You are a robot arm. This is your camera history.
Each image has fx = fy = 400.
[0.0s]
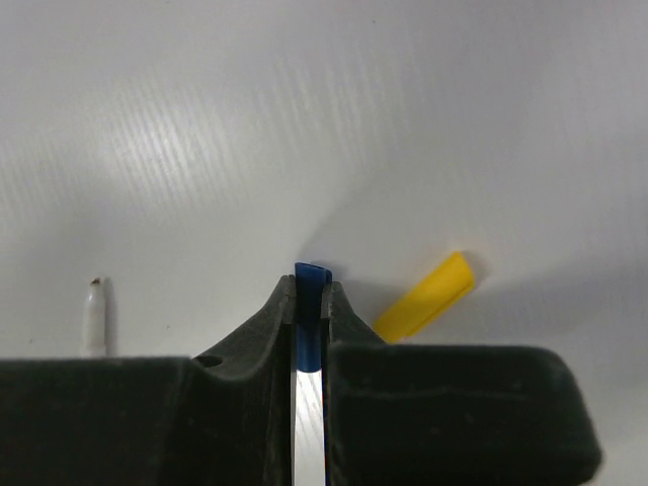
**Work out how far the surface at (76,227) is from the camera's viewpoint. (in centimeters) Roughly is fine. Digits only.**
17

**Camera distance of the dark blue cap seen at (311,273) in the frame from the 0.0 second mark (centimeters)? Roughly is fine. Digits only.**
15

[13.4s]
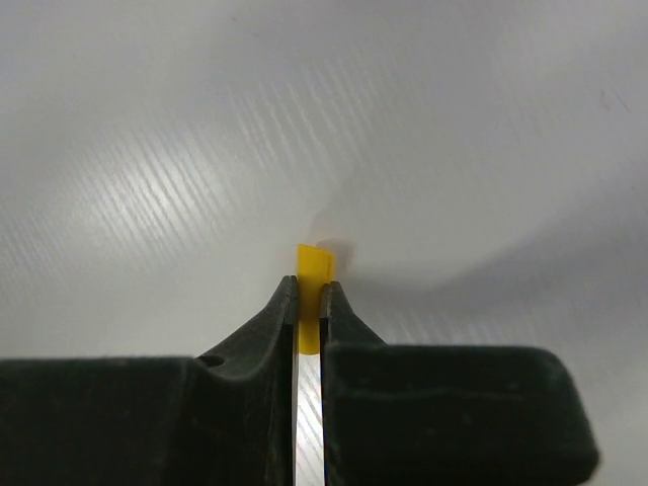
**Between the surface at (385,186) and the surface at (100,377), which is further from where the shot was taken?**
surface at (385,186)

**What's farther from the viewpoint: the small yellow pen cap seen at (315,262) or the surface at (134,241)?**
surface at (134,241)

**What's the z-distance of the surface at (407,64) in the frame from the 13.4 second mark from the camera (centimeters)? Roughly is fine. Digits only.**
14

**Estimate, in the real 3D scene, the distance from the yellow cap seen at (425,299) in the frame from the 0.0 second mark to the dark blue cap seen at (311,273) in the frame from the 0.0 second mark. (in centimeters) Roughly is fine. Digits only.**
4

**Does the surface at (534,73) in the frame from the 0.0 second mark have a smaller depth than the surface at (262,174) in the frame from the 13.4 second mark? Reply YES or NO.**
YES

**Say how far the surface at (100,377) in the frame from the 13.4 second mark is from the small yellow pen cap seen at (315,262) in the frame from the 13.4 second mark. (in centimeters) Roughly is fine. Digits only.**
11

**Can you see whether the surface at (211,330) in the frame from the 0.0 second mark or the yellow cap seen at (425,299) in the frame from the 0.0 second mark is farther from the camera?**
surface at (211,330) in the frame from the 0.0 second mark

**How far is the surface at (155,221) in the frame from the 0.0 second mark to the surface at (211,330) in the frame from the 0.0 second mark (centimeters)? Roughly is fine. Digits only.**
5

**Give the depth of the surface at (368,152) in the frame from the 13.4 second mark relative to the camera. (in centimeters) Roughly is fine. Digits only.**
15

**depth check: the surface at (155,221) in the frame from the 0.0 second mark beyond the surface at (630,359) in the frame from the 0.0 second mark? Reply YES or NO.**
YES

